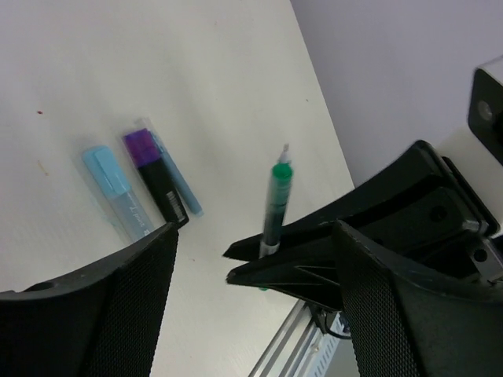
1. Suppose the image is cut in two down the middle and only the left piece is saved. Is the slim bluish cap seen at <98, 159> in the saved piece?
yes
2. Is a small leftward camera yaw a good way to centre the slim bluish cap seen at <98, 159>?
yes
